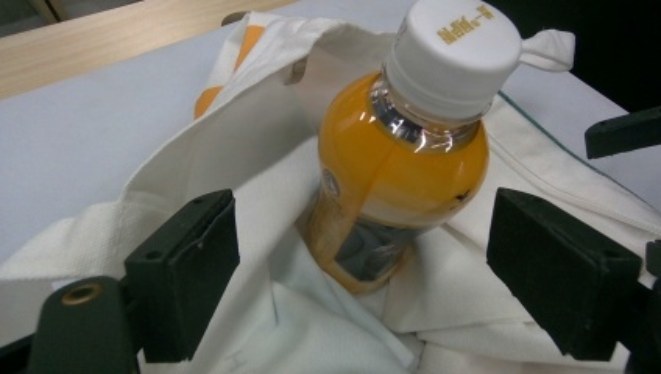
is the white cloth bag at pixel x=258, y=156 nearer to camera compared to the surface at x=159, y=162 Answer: no
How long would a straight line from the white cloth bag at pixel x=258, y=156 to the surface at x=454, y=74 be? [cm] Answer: 11.0 cm
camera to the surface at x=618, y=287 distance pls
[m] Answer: 0.064 m
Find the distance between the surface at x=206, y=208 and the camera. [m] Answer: 0.084 m
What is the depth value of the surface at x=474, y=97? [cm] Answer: 8.3 cm
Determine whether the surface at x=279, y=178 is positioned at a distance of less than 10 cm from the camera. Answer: no
